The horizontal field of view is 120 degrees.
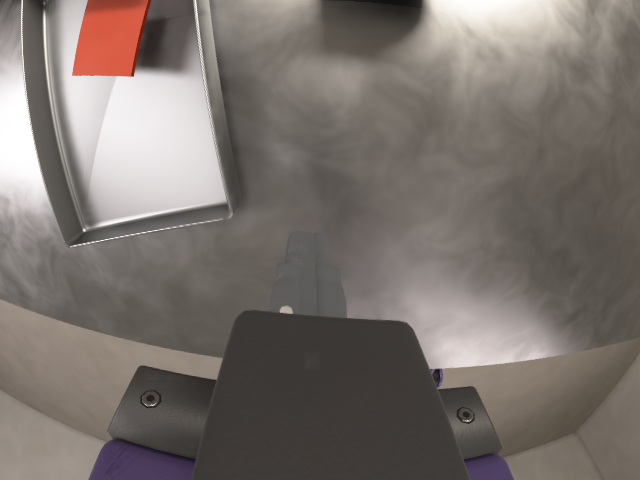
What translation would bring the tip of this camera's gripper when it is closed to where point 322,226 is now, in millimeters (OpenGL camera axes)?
(9, 14, -85)

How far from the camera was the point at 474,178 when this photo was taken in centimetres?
23.9

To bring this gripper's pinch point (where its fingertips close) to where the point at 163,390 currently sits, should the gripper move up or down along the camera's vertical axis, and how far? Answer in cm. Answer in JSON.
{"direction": "down", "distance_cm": 2.8}

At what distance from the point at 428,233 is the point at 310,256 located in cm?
15.7

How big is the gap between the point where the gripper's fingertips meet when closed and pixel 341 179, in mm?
89

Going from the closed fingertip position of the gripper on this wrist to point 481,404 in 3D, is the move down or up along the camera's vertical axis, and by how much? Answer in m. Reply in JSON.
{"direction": "down", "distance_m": 0.035}

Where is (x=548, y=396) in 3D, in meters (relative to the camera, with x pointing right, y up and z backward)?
(1.990, -1.363, -1.881)

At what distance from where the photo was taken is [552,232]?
263mm

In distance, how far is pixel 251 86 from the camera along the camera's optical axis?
20.5 cm

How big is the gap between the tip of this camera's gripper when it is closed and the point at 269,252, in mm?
101

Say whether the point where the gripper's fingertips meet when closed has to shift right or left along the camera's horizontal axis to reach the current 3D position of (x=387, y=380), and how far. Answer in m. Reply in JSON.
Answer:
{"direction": "right", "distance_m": 0.016}

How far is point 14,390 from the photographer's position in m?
1.850

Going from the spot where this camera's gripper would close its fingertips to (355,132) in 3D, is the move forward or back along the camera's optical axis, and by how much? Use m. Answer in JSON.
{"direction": "forward", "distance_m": 0.054}

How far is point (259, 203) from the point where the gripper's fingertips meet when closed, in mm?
92

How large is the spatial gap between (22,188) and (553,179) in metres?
0.567

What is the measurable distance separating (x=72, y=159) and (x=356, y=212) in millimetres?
271

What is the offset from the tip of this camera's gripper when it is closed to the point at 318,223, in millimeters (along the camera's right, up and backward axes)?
(6, 17, -84)

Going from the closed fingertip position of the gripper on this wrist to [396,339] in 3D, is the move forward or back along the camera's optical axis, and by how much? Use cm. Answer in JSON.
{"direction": "back", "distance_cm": 12.2}

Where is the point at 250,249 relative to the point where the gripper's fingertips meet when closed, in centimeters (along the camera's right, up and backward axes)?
(-5.4, -0.5, -9.2)

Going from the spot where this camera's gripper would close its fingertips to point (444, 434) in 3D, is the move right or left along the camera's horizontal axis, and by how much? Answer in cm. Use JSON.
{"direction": "right", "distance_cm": 2.2}
